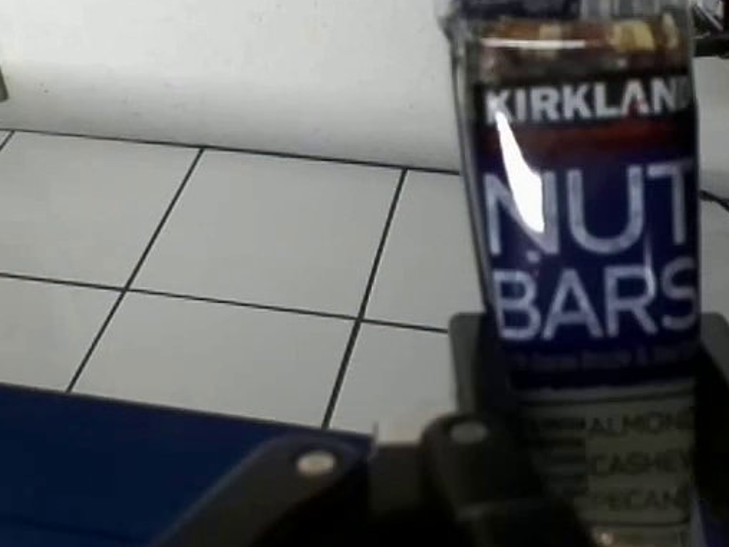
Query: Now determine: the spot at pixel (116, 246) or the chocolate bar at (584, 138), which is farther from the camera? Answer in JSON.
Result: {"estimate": "spot at pixel (116, 246)"}
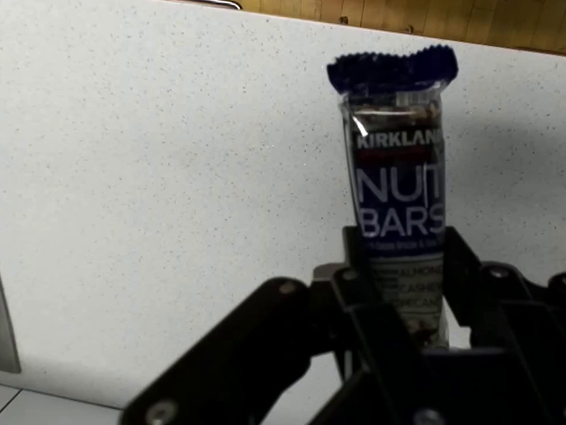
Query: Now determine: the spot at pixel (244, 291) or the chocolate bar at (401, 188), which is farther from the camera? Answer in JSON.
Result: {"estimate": "spot at pixel (244, 291)"}
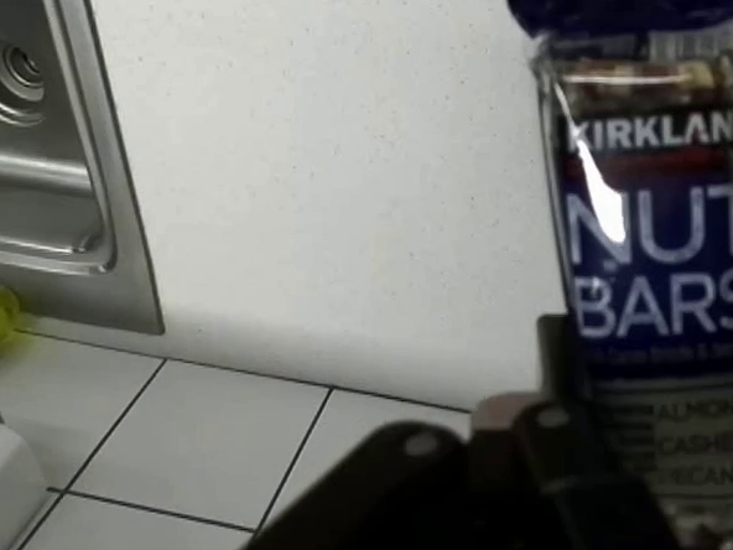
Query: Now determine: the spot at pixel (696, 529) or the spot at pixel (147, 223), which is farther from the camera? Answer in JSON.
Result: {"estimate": "spot at pixel (147, 223)"}
